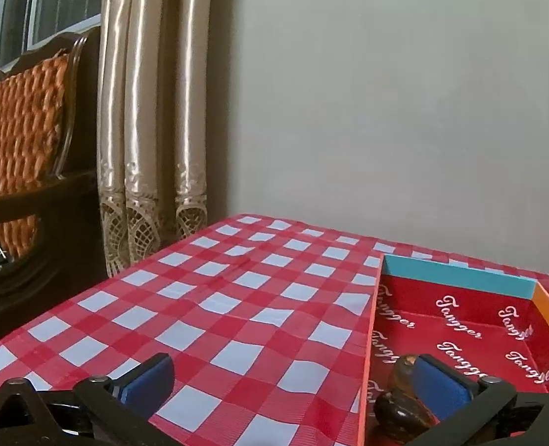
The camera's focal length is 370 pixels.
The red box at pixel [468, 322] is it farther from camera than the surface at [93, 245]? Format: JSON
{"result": false}
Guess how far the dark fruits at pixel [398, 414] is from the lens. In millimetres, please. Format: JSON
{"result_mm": 175}
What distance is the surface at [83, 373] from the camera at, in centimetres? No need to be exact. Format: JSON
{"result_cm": 24}
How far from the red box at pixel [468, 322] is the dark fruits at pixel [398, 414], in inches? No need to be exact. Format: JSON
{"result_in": 8}
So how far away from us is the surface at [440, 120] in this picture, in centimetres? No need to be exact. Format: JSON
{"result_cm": 52}
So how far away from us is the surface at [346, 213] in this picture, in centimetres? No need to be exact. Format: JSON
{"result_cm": 62}
